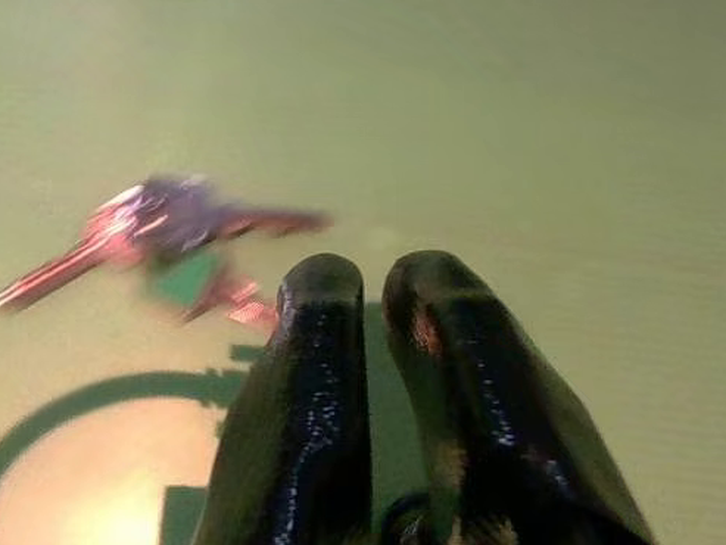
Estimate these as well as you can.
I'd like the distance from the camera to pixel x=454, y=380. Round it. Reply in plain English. Relative to the camera, pixel x=454, y=380 sits at a depth of 0.07 m.
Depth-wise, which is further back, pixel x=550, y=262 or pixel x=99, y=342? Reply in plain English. Of the two, pixel x=550, y=262 and pixel x=99, y=342, the farther is pixel x=550, y=262.
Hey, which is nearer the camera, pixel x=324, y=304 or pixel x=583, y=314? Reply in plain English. Measured from the camera, the closer of pixel x=324, y=304 and pixel x=583, y=314 is pixel x=324, y=304.
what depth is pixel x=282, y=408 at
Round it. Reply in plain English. Pixel x=282, y=408 appears at a camera distance of 0.06 m.
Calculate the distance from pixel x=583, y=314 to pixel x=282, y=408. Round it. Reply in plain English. A straight line from pixel x=583, y=314 to pixel x=282, y=408 would be 0.10 m long.
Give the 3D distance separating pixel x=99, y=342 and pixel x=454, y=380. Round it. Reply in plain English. Between pixel x=99, y=342 and pixel x=454, y=380, the distance is 0.08 m.
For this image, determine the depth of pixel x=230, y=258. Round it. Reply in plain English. In camera coordinates, pixel x=230, y=258 has a depth of 0.13 m.
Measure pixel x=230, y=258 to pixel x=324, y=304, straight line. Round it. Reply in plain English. The vector from pixel x=230, y=258 to pixel x=324, y=304 has a length of 0.06 m.
